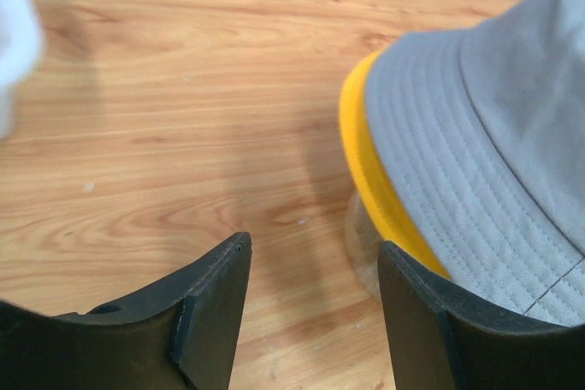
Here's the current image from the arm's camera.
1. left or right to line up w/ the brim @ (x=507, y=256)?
right
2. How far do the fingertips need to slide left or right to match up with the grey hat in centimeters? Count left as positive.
-9.0
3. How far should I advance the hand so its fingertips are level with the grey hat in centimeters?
5.8
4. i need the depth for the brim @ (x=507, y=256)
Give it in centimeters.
16.4
